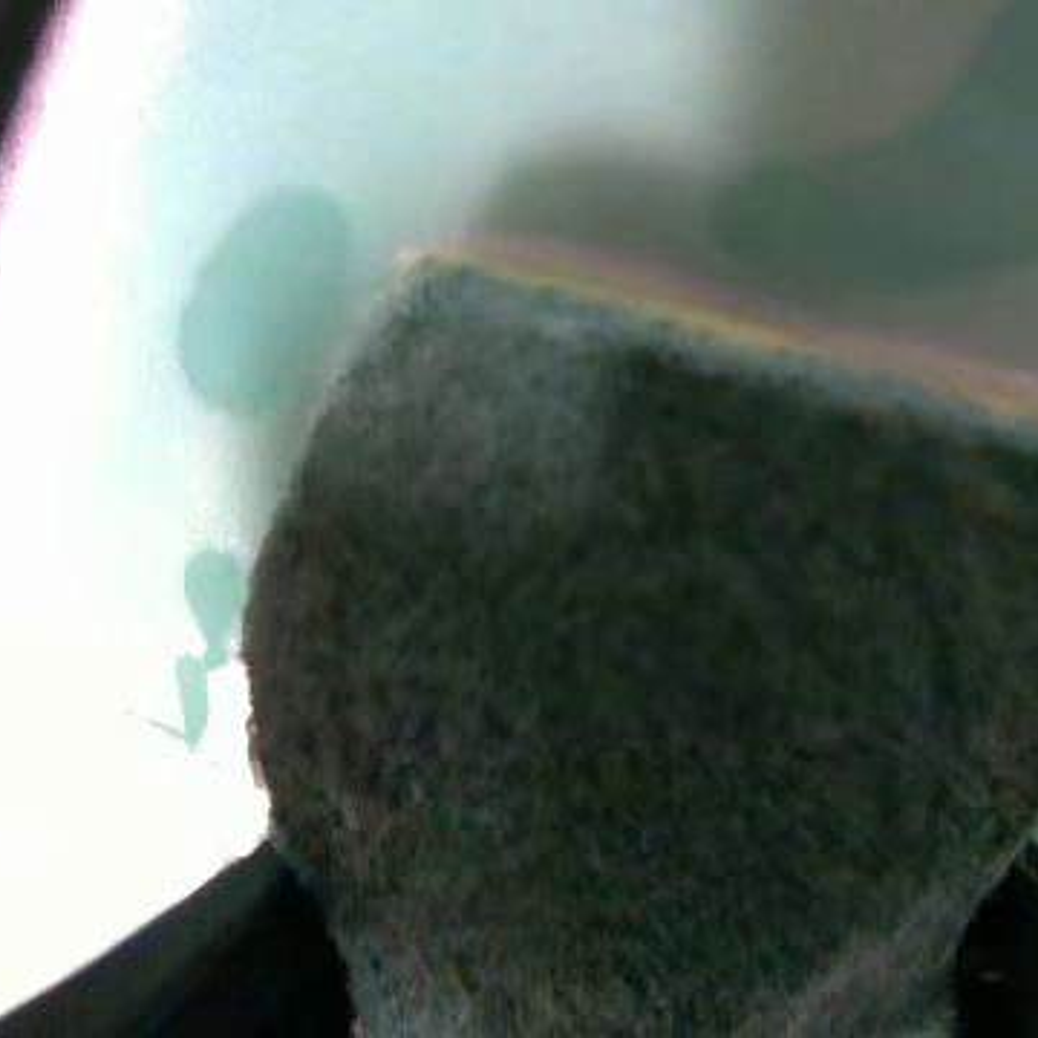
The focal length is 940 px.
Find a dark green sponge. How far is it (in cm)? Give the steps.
Location: (713, 604)
Edges: (252, 592), (1031, 823)
Size in pixels = sqrt((1031 - 252)^2 + (823 - 592)^2) = 813 px
Real size: about 6.5 cm
Distance from the camera = focal length * real size / size in pixels = 940 * 6.5 / 813 = 7.5 cm
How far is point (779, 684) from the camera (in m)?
0.070
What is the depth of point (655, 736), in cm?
7.1
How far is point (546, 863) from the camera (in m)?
0.073
